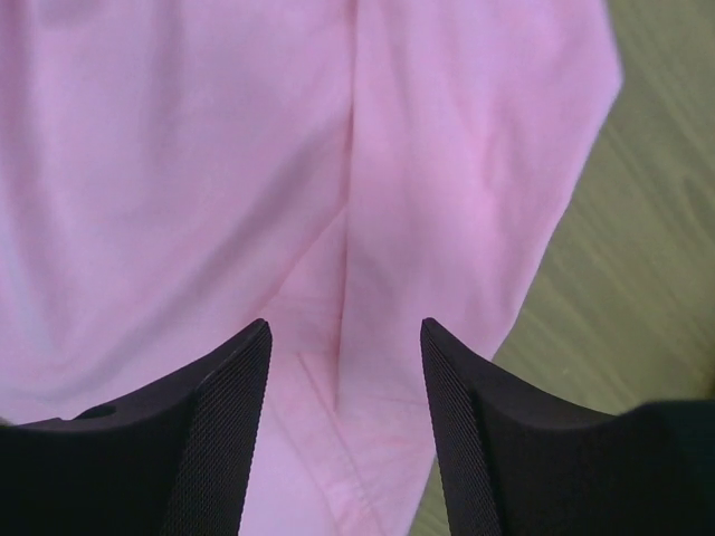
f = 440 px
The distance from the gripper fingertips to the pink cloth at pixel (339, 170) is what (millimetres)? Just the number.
72
